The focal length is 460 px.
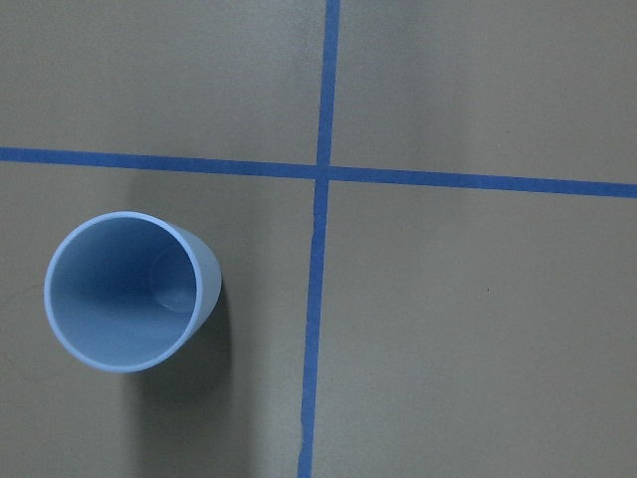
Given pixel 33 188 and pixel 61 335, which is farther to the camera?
pixel 33 188

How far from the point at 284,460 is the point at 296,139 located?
0.234m

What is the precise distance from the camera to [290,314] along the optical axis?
1.100 feet

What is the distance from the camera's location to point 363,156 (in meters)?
0.336

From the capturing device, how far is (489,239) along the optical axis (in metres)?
0.337

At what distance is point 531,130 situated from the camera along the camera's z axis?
0.337 m

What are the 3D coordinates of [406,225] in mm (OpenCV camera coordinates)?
(64, -9, 336)

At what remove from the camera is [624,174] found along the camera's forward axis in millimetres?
338

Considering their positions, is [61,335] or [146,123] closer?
[61,335]

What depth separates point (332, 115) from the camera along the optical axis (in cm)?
33.5

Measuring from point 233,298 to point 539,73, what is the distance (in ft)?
0.915

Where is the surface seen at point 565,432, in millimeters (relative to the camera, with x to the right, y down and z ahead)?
(182, 144, 338)

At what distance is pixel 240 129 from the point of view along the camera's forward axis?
33.4 cm

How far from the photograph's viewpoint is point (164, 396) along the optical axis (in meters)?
0.335

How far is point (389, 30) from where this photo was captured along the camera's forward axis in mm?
335

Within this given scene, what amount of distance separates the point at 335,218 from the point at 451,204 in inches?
3.35

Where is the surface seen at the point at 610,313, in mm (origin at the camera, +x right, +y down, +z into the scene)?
(216, 56, 339)

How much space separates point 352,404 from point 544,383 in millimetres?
143

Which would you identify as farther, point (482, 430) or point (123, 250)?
point (482, 430)

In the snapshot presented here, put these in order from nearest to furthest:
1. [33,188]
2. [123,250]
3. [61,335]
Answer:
[61,335]
[123,250]
[33,188]

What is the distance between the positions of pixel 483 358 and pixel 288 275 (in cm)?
15.6

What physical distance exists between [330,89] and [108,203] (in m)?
0.182

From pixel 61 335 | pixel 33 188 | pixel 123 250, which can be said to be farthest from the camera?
pixel 33 188
